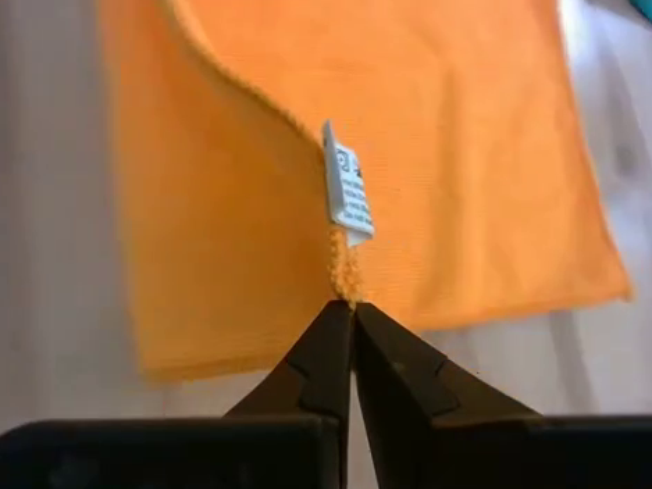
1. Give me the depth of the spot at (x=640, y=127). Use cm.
31.0
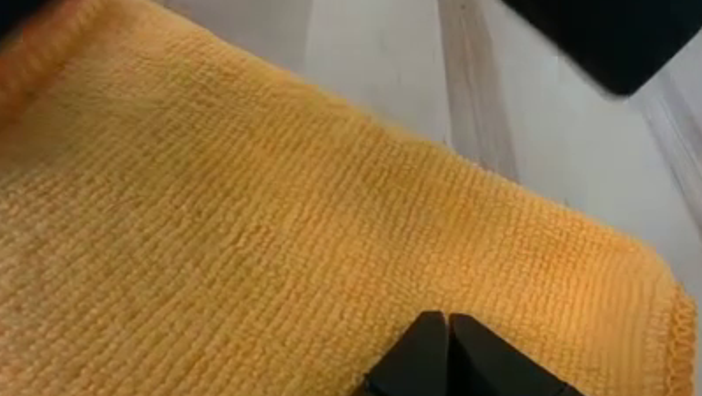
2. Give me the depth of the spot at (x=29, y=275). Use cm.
9.6
